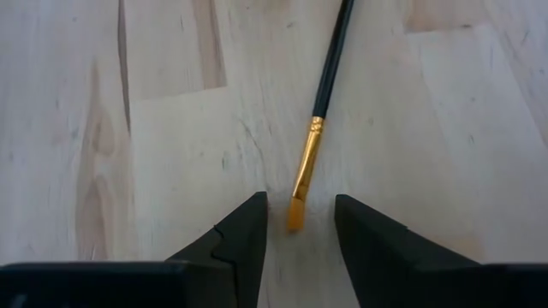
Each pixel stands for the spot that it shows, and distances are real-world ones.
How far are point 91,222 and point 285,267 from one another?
0.07 m

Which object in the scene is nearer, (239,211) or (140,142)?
(239,211)

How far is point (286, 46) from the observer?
0.12m

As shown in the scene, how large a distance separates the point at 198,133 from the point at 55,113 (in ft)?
0.20

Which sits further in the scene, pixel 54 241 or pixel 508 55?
pixel 508 55

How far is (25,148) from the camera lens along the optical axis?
10.9cm

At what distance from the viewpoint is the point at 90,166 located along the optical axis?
10.8cm

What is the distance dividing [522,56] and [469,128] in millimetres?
45

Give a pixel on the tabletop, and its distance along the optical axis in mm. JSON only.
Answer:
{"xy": [171, 128], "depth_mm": 112}

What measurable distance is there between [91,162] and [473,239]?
0.492ft

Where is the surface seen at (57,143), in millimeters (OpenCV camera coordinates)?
(-87, -5, 110)

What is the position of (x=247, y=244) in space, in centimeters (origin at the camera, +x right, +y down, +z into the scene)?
(-0.7, 2.2, 7.0)

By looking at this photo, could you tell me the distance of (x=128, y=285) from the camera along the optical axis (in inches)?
1.41

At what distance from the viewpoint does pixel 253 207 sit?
0.301ft

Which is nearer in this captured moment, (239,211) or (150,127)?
(239,211)

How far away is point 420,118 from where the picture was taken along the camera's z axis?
115mm

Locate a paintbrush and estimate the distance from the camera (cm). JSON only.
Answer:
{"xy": [318, 120], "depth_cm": 11.2}

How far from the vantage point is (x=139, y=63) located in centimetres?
11.9

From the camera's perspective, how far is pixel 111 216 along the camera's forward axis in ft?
0.34
